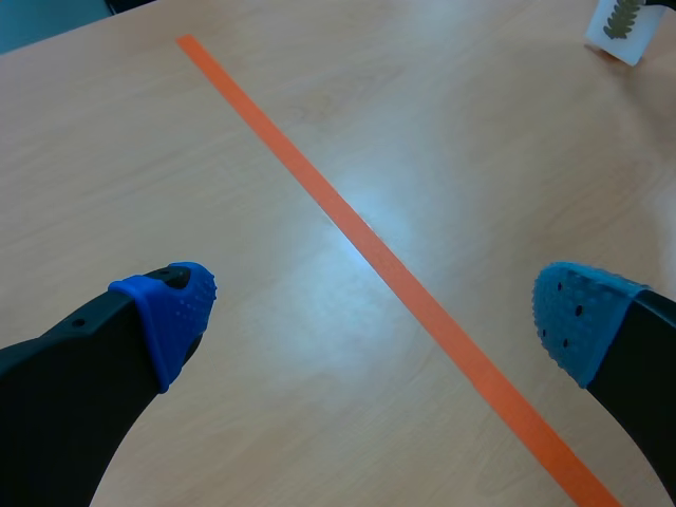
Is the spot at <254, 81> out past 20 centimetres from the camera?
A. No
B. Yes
B
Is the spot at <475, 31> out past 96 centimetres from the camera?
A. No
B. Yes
A
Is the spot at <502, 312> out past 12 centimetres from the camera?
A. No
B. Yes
B
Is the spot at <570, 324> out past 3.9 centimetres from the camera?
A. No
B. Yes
B
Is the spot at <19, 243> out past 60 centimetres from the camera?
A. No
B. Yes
A
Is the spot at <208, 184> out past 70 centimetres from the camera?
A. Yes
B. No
B
